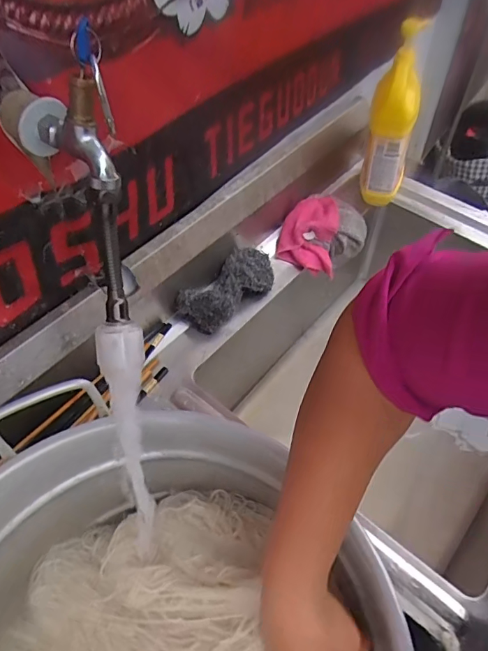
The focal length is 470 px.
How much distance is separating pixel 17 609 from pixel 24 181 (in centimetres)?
46.0

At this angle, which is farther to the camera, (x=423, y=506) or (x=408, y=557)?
(x=423, y=506)

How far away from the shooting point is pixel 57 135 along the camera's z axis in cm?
37.5

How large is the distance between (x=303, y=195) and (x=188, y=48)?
0.39 metres

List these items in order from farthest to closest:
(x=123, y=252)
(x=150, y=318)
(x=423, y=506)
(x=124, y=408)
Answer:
1. (x=423, y=506)
2. (x=150, y=318)
3. (x=123, y=252)
4. (x=124, y=408)

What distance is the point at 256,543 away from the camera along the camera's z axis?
1.737 feet

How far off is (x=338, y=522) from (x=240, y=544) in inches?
9.35

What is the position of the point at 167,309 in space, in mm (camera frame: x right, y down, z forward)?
(-116, -25, 730)

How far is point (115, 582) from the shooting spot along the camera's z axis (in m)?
0.52

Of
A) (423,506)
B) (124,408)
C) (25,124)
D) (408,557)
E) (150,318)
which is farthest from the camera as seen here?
(423,506)

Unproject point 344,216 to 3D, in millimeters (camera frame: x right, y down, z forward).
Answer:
(172, -186, 798)

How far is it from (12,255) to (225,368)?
0.46 meters

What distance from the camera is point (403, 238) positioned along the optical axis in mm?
948

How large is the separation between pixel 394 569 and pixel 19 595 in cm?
41.8

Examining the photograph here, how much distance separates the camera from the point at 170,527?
564 millimetres

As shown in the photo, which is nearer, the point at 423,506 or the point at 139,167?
the point at 139,167

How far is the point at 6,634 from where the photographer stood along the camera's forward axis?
524 mm

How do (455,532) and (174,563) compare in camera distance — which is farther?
(455,532)

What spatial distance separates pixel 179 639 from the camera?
46.4 centimetres

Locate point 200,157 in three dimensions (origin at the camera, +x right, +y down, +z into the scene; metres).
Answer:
(-0.058, -0.228, 0.642)

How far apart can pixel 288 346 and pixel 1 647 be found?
0.61 m

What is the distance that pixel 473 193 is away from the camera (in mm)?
1742

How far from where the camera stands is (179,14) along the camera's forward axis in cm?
48.2
